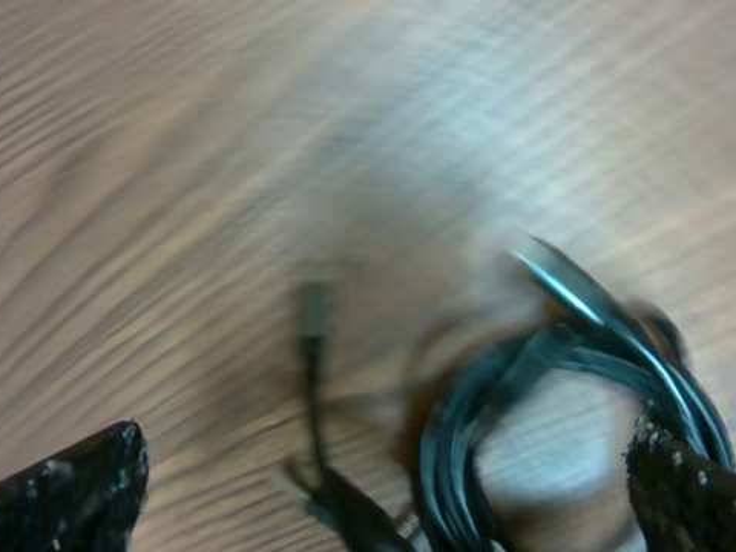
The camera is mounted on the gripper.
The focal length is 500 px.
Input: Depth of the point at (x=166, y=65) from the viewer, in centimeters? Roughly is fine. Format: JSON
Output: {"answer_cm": 18}
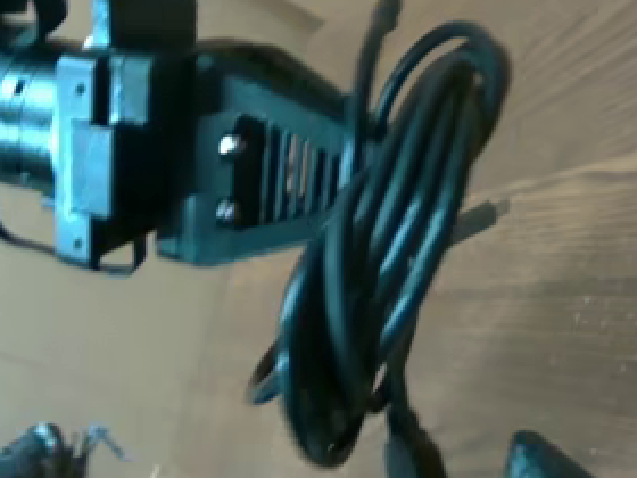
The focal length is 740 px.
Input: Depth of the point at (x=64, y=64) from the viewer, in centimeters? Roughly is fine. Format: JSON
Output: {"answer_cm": 20}
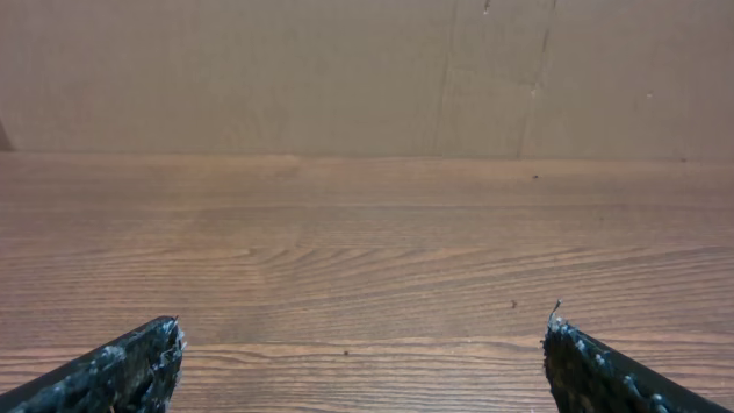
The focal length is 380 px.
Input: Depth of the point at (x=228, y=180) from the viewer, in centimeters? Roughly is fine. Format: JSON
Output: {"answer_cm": 53}
